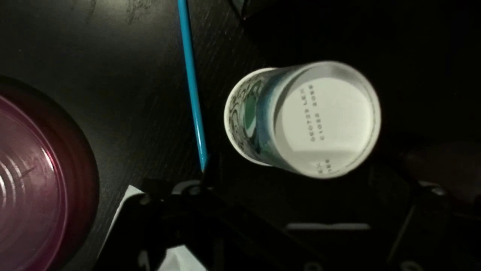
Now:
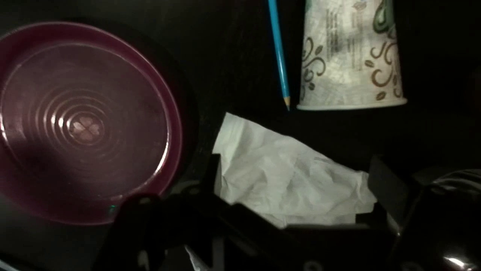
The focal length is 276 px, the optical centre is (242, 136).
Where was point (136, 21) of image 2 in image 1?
[33, 77]
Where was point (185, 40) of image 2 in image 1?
[89, 100]
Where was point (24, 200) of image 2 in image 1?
out of view
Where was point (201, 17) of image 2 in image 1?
[110, 77]
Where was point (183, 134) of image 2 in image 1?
[71, 208]
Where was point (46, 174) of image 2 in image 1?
out of view
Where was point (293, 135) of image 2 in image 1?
hidden
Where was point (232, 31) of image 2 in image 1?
[145, 94]
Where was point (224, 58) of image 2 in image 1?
[134, 122]
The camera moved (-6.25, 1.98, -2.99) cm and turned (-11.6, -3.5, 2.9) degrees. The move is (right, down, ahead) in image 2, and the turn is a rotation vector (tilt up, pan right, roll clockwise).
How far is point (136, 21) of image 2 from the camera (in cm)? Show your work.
Same point in image 1: (33, 77)
Lens distortion: small
With the camera's turn undone = (33, 77) rotated by (11.6, 3.5, -2.9) degrees = (43, 30)
Parallax in x = 43 − 136 = -93 px
Pixels from centre = 43 − 242 = -199 px
Depth = (focal length × move right − pixels from centre × move ahead) ÷ parallax = (276 × (-6.25) − (-199) × (-2.99)) ÷ (-93) = (-1725 − 595.01) ÷ (-93) = -2320.01 ÷ (-93) = 24.9 cm
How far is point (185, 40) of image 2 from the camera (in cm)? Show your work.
Same point in image 1: (89, 100)
Lens distortion: small
With the camera's turn undone = (89, 100) rotated by (11.6, 3.5, -2.9) degrees = (101, 51)
Parallax in x = 101 − 185 = -84 px
Pixels from centre = 101 − 242 = -141 px
Depth = (focal length × move right − pixels from centre × move ahead) ÷ parallax = (276 × (-6.25) − (-141) × (-2.99)) ÷ (-84) = (-1725 − 421.59) ÷ (-84) = -2146.59 ÷ (-84) = 25.6 cm
